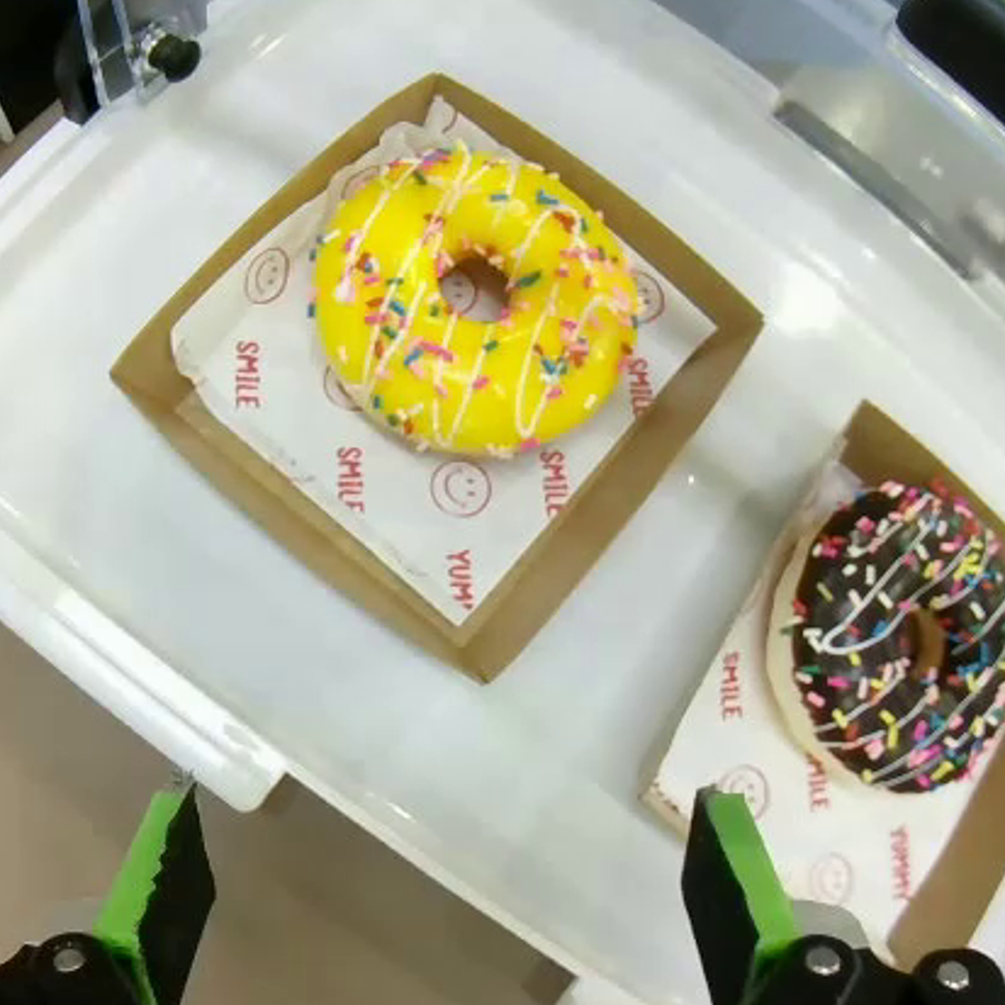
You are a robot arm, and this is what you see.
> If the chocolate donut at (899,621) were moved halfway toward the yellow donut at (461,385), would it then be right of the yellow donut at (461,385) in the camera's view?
Yes
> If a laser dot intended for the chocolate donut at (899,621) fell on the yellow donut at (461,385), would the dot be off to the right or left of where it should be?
Left
